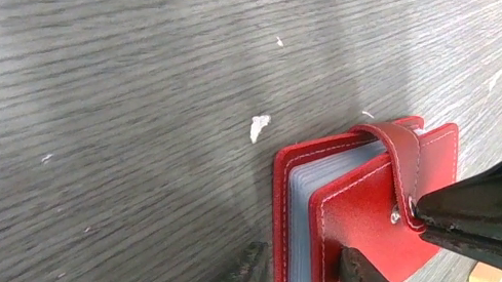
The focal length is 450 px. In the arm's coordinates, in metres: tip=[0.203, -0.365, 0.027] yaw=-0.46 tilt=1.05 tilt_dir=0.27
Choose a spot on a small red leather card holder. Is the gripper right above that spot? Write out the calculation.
Small red leather card holder: at (340, 207)
Spot straight below the gripper: (301, 253)
Offset right in the picture ≈ 0.006 m
Offset up in the picture ≈ 0.017 m
Picture right, in the arm's axes = (cos(yaw), sin(yaw)) = (cos(-0.46), sin(-0.46)) = (0.896, -0.444)
Picture up, in the arm's axes = (-sin(yaw), cos(yaw)) = (0.444, 0.896)
Move = offset right * picture right + offset up * picture up = 0.006 * (0.896, -0.444) + 0.017 * (0.444, 0.896) = (0.013, 0.013) m
Target = tip + move = (0.203, -0.365) + (0.013, 0.013) = (0.216, -0.352) m
Length of the move = sqrt(0.013^2 + 0.013^2) = 0.018 m
Lined up (within 0.02 m)? 0.018 < 0.02, so yes
